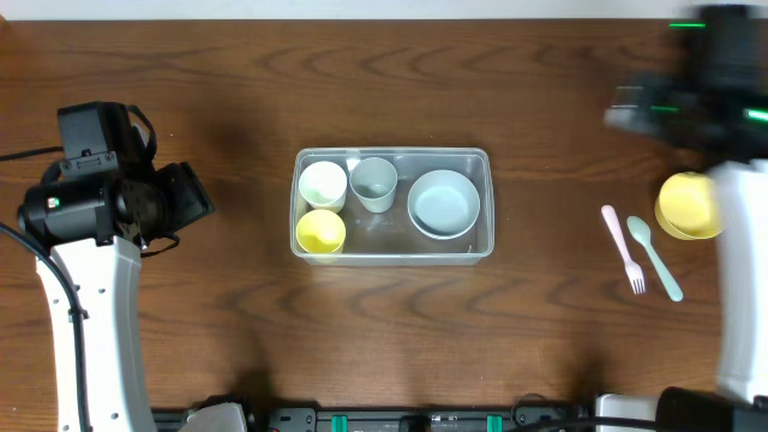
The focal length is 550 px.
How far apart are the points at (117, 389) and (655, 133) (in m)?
0.582
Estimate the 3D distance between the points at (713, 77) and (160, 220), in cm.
54.9
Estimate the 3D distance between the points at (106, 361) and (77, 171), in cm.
18.5
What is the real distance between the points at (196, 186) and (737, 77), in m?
0.554
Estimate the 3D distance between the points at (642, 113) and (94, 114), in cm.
55.9
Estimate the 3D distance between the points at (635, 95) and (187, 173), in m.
0.524
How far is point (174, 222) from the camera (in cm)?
61.5
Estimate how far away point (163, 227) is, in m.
0.599
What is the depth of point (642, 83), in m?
0.621
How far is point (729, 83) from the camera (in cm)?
47.4
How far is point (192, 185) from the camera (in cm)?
63.4
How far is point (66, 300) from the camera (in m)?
0.409
